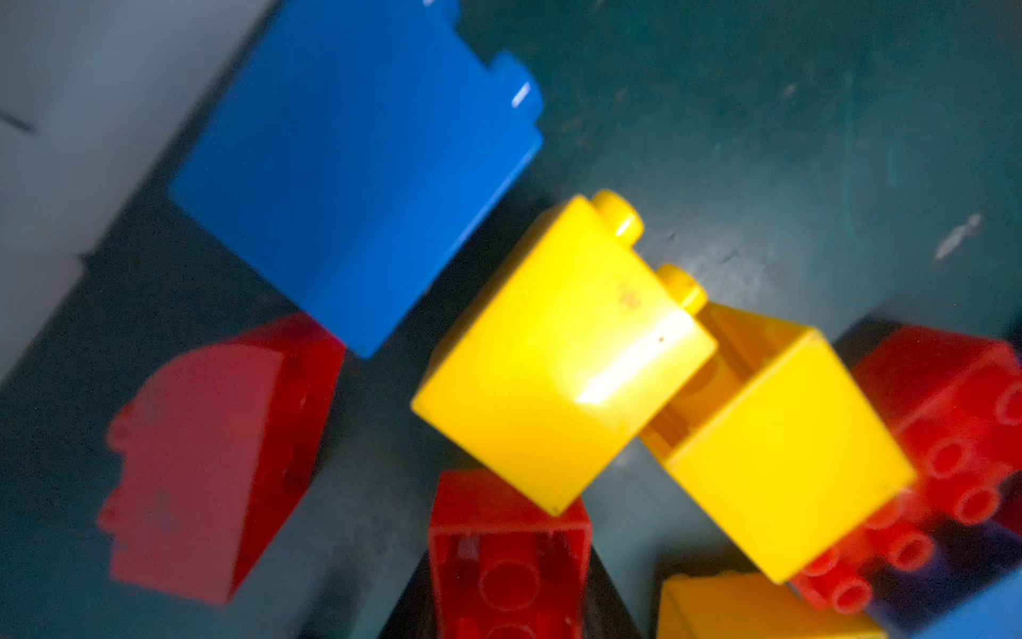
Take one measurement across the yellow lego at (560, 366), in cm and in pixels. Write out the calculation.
Real size ≈ 3.8 cm
Edges: (484, 464), (643, 262)
Size in pixels = √((643 - 484)² + (464 - 262)²) = 257 px
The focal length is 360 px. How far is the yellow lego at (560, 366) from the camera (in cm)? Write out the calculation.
Depth = focal length × real size / size in pixels = 360 × 3.8 / 257 = 5.3 cm
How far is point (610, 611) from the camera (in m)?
0.067
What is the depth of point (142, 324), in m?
0.077
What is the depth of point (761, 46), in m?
0.073
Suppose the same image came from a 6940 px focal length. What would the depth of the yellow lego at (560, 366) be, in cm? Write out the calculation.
Depth = focal length × real size / size in pixels = 6940 × 3.8 / 257 = 102.6 cm
